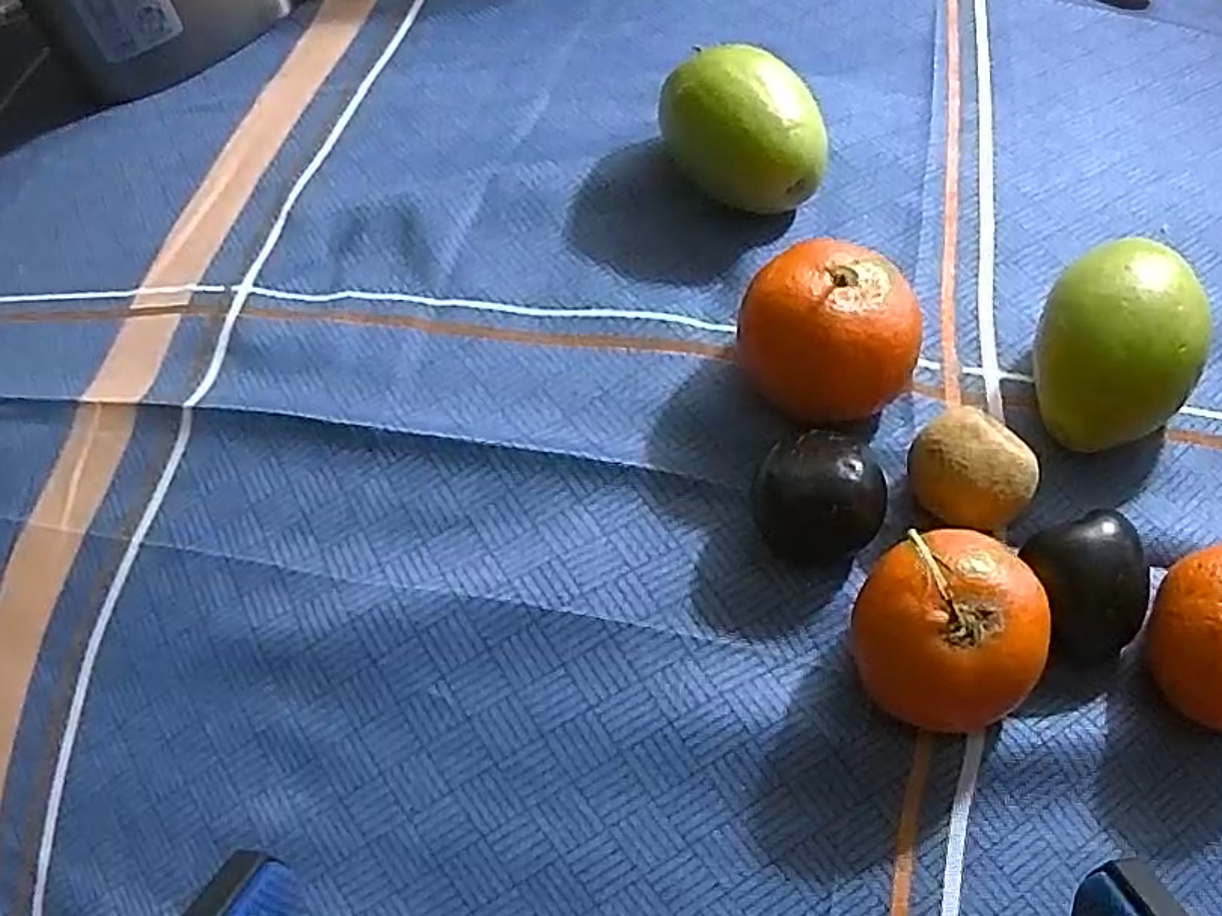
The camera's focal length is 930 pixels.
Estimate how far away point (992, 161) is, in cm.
22.7
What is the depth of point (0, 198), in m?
0.273
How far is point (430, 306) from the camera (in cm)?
22.1
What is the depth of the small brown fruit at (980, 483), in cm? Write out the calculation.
Real size ~ 2.5 cm
Edges: (925, 427), (1014, 517)
Size in the image = sqrt((1014 - 925)**2 + (517 - 427)**2) = 127 px
Distance from the camera = focal length * real size / size in the image = 930 * 2.5 / 127 = 18.3 cm
